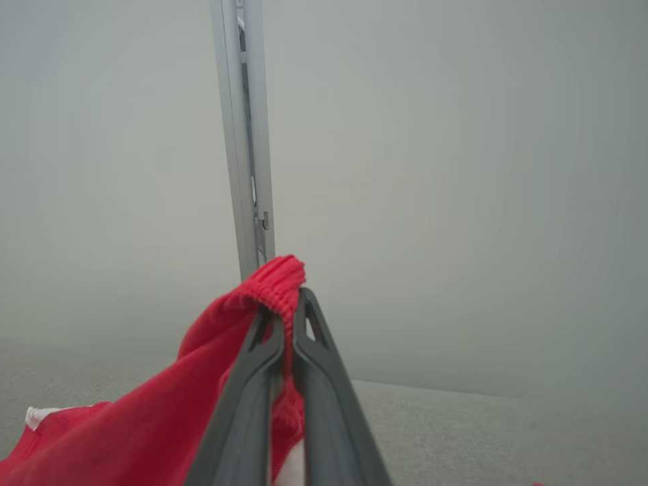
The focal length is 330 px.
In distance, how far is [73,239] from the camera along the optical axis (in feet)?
2.181

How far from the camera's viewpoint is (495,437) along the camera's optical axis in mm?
315

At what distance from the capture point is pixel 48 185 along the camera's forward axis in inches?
24.87

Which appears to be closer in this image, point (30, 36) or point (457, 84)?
point (457, 84)

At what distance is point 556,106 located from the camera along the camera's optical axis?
1.561 feet

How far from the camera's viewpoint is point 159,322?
2.284 ft

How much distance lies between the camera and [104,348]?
752mm

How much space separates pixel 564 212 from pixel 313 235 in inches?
14.49

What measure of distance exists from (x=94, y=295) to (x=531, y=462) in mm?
823

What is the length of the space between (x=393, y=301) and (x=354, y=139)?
28.0cm

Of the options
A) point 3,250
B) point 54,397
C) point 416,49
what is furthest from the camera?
point 3,250

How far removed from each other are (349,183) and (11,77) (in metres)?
0.667

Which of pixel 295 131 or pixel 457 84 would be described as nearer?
pixel 457 84

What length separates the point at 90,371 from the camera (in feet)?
1.219

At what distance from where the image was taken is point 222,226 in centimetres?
60.1

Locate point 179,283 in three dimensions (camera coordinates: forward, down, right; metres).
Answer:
(0.655, 0.082, -0.299)

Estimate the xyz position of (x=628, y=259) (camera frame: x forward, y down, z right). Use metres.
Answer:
(0.516, 0.025, 0.437)

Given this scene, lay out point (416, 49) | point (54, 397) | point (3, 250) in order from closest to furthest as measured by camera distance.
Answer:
1. point (54, 397)
2. point (416, 49)
3. point (3, 250)

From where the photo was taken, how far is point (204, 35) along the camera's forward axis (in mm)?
509

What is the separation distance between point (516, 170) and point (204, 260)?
1.746 feet

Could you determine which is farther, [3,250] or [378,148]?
[3,250]

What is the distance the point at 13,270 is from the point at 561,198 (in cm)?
112.5

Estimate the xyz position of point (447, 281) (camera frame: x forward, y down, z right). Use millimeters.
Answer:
(571, 64, 201)
